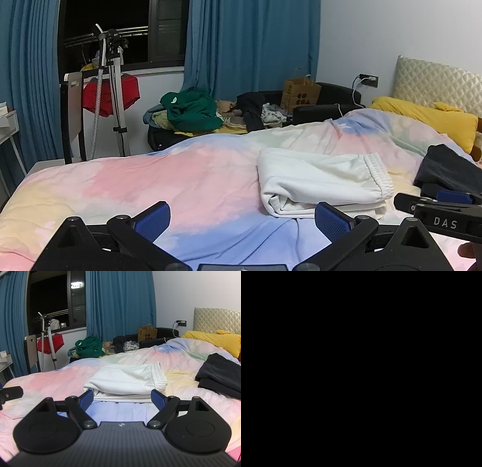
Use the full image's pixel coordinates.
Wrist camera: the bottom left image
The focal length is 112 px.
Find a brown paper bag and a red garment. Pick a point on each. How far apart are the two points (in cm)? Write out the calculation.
Brown paper bag: at (147, 332), depth ~ 160.6 cm
Red garment: at (57, 341), depth ~ 128.4 cm
Offset in the image plane ~ 124.9 cm
Depth offset = 160.6 - 128.4 = 32.2 cm
Total distance = sqrt(offset in the image plane**2 + depth offset**2) = sqrt(124.9**2 + 32.2**2) = 129.0 cm
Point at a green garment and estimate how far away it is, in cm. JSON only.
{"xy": [89, 348], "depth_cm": 137.9}
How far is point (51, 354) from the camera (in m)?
1.131
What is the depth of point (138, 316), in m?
1.717
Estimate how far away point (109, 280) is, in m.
1.384
